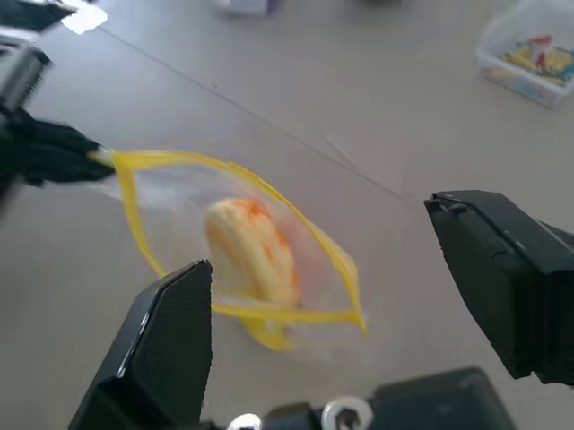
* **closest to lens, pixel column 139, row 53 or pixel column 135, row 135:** pixel column 135, row 135
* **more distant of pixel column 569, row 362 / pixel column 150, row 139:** pixel column 150, row 139
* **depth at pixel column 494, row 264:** 6.6 cm
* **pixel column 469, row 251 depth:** 7.4 cm
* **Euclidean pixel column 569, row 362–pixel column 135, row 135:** 41.9 cm
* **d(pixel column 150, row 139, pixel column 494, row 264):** 39.2 cm
